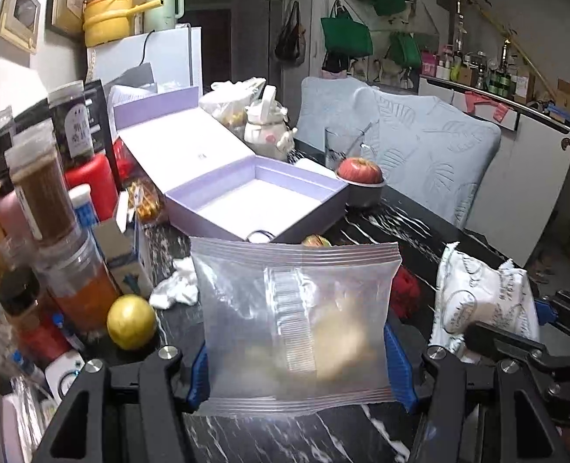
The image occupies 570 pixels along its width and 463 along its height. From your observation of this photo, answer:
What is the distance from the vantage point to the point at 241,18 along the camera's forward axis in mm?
2841

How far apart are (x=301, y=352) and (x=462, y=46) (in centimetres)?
233.5

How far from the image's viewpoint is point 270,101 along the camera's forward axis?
501 mm

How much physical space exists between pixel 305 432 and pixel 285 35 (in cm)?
266.0

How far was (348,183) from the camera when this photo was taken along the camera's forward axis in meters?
0.433

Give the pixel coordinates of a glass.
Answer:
(341, 144)

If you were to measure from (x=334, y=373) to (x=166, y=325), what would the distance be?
0.245m

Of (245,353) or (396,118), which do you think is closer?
(245,353)

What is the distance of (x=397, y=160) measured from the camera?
65.9 cm

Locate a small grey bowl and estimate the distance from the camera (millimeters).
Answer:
(364,194), 438 millimeters

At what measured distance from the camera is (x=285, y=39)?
1.987 meters

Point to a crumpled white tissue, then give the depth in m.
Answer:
(176, 285), 0.305 m

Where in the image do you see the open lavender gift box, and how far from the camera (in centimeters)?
(256, 196), 50.6 centimeters

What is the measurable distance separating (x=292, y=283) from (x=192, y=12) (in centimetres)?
419.6

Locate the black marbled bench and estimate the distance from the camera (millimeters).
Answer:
[300, 448], 168 millimeters

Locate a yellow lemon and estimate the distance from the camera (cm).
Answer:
(131, 322), 22.2 cm

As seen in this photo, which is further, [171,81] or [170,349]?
[171,81]

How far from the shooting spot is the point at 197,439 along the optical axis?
17.1 cm

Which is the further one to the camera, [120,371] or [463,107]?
[463,107]

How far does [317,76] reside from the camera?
6.248ft

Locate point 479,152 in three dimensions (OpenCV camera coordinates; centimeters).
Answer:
(45.3, -18.7, 48.6)

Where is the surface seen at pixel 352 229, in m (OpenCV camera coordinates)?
(0.110, -0.003, 0.426)

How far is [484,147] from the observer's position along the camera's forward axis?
471mm
